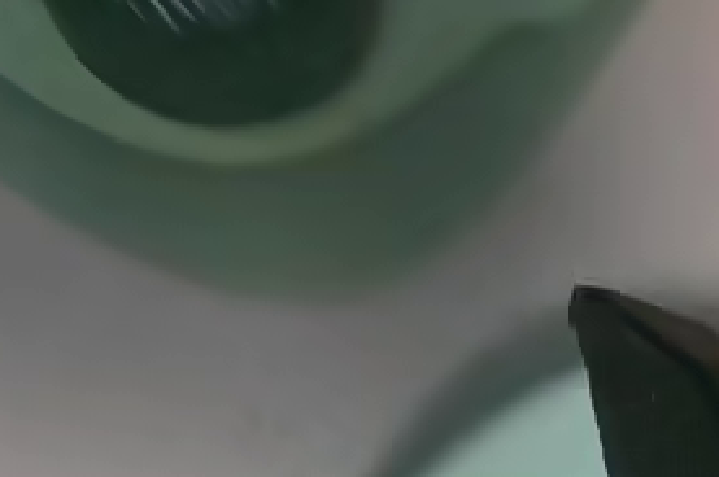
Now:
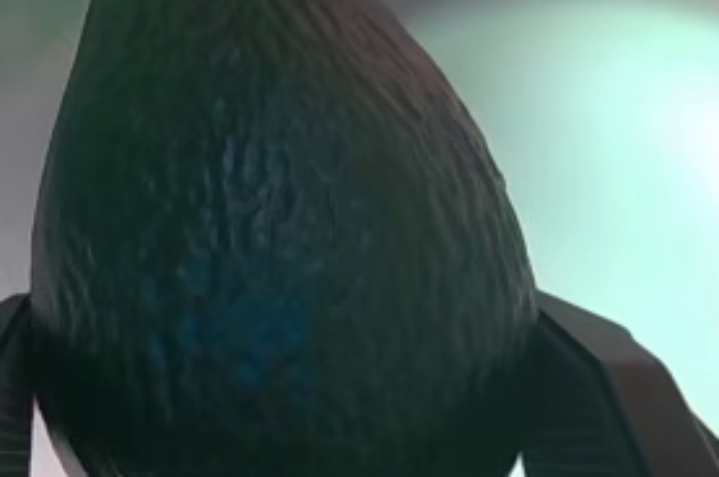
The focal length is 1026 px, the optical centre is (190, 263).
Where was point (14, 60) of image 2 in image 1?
[339, 264]
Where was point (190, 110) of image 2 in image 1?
moved
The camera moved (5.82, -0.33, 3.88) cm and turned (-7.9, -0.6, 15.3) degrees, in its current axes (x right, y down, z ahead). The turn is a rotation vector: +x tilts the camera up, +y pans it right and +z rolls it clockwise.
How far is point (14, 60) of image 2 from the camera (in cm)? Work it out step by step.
In image 1: (339, 264)
Lens distortion: small
With the camera's turn undone = (339, 264) rotated by (7.9, 0.6, -15.3) degrees = (328, 82)
Parallax in x = 328 - 14 = 314 px
Pixels from centre = 328 - 190 = 138 px
Depth = (focal length × move right - pixels from centre × move ahead) / parallax = (1026 × 5.82 - 138 × 3.88) / 314 = (5971.32 - 535.44) / 314 = 5435.88 / 314 = 17.3 cm
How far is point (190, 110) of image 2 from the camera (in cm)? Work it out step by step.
In image 1: it moved, so can't triangulate
Depth ≈ 9.8 cm
